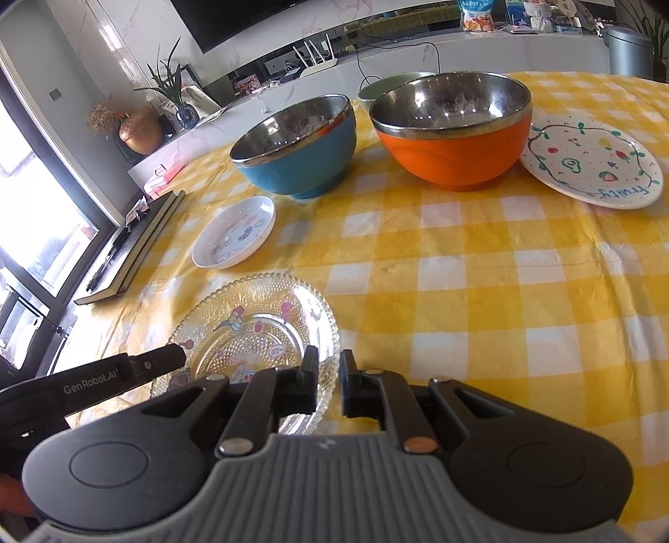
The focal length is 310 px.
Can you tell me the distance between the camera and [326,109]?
27.4cm

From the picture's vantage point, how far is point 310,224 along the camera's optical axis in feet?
0.840

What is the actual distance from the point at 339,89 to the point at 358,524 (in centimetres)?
150.5

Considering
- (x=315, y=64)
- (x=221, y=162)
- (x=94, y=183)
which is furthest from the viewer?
(x=94, y=183)

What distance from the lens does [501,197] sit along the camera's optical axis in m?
0.193

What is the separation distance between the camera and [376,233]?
8.63 inches

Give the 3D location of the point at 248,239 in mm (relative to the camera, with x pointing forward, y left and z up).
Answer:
(276, 73, 38)

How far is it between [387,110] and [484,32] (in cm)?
134.9

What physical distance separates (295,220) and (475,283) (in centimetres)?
16.4

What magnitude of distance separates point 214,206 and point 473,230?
304 millimetres

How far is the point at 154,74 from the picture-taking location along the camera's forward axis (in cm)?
130.8

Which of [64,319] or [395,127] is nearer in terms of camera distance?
[395,127]

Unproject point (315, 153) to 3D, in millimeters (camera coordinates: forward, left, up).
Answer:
(231, 11, 100)

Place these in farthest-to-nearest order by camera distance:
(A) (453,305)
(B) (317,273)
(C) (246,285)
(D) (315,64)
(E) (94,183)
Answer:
(E) (94,183) > (D) (315,64) > (B) (317,273) > (C) (246,285) > (A) (453,305)

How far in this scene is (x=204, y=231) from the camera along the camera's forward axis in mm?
299

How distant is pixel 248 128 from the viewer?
4.839 ft

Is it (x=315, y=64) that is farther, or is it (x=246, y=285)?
(x=315, y=64)

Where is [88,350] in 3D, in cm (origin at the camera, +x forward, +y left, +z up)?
(29.0, 29.2, -8.4)

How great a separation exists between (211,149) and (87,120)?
1024 mm

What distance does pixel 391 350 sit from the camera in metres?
0.158

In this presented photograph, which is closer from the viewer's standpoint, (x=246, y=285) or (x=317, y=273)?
(x=246, y=285)

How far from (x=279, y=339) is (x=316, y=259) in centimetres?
7.6

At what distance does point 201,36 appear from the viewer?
3.838ft
